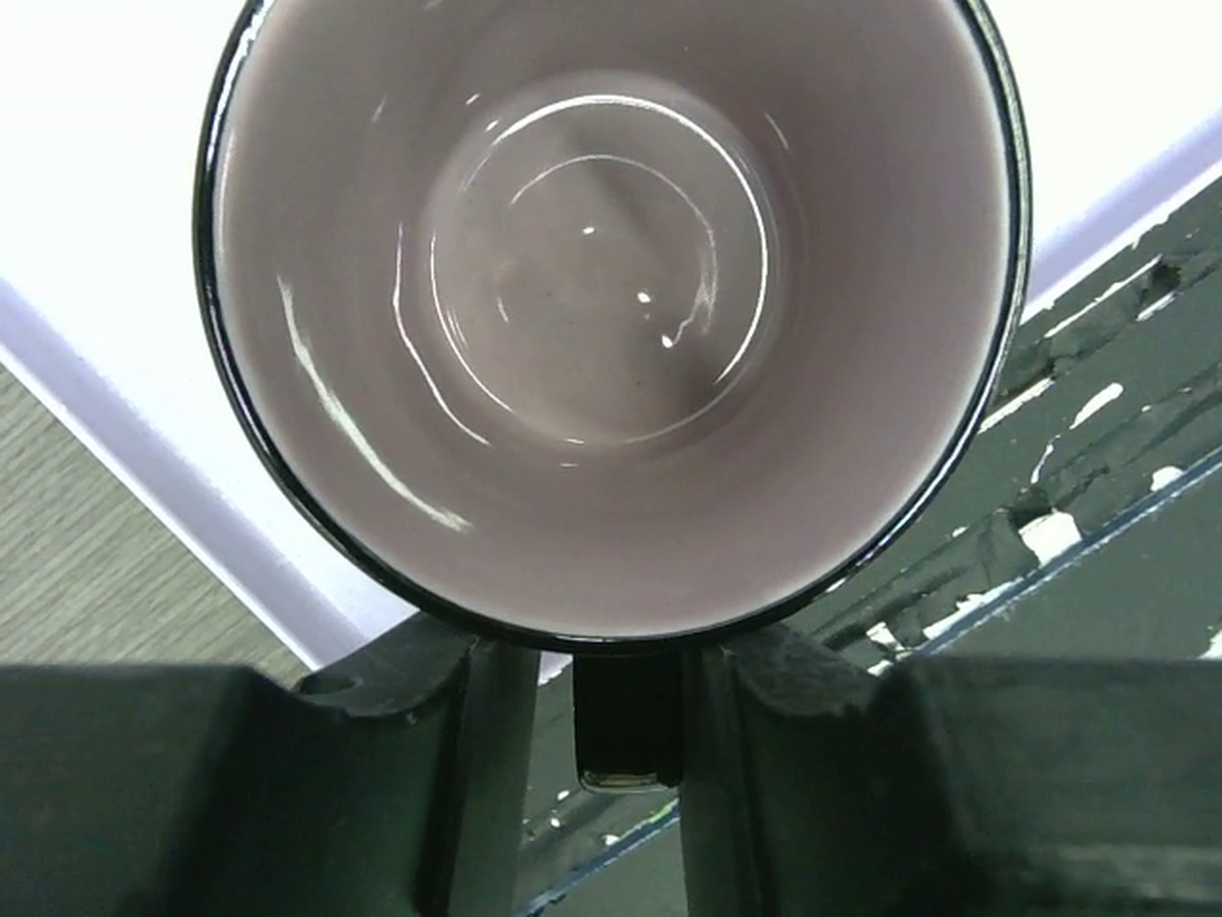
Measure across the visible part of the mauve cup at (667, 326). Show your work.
Physical size: about 8.9 cm
Opposite edges: (207, 326), (1012, 326)
Apparent size = 1012 - 207 = 805 px
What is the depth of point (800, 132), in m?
0.103
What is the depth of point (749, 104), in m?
0.107
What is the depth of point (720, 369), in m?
0.123
